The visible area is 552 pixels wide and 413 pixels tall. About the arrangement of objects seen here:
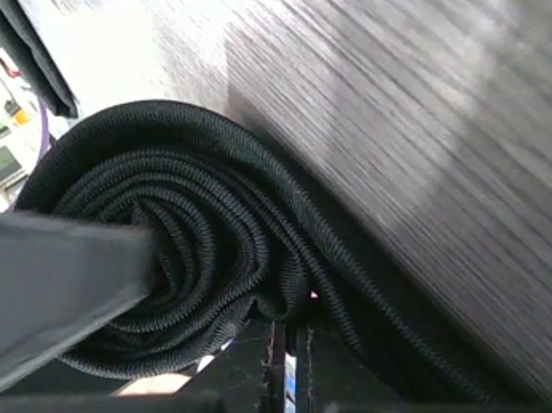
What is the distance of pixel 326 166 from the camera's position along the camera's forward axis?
101mm

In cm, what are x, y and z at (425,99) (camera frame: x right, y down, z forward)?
(1.6, -1.1, 6.5)

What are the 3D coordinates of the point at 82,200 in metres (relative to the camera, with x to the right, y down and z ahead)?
(-0.040, -0.001, 0.130)

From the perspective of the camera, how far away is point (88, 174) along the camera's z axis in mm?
131

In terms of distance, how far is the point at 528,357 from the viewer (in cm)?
8.2

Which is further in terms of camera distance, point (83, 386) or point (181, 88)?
point (83, 386)

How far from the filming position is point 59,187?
0.433ft

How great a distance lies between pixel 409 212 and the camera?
8.6cm

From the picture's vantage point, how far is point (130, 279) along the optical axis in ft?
0.377

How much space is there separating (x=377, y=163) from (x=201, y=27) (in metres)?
0.045

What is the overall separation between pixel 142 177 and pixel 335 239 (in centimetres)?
4.4

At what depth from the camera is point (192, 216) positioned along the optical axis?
0.124m

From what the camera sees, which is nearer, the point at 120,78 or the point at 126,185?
the point at 126,185

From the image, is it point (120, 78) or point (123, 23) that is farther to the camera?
point (120, 78)

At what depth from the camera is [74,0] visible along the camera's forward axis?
190mm

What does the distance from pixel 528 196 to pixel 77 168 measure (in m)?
0.098

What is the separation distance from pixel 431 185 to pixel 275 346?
50 mm

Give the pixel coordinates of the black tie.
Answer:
[168,254]
